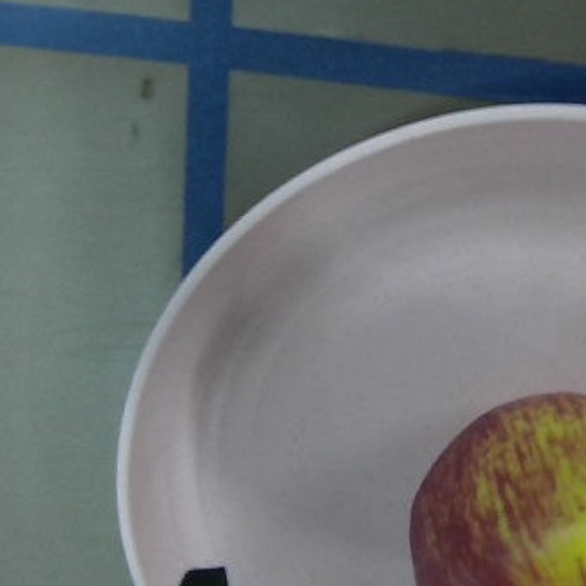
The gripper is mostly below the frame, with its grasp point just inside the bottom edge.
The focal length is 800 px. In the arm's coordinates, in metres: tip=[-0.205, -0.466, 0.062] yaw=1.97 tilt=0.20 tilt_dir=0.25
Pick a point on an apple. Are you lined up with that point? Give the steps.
Apple: at (585, 552)
Going straight down, the gripper lands at: (467, 583)
Offset right in the image ≈ 0.021 m
Offset up in the image ≈ 0.014 m
Image right, in the arm's axes = (cos(yaw), sin(yaw)) = (cos(1.97), sin(1.97)) = (-0.389, 0.921)
Image up, in the arm's axes = (-sin(yaw), cos(yaw)) = (-0.921, -0.389)
Move = offset right * image right + offset up * image up = 0.021 * (-0.389, 0.921) + 0.014 * (-0.921, -0.389) = (-0.021, 0.014) m
New position = tip + move = (-0.205, -0.466) + (-0.021, 0.014) = (-0.226, -0.452) m
Distance to move = sqrt((-0.021)^2 + 0.014^2) = 0.025 m
Lined up (within 0.02 m)? 0.025 >= 0.02, so no
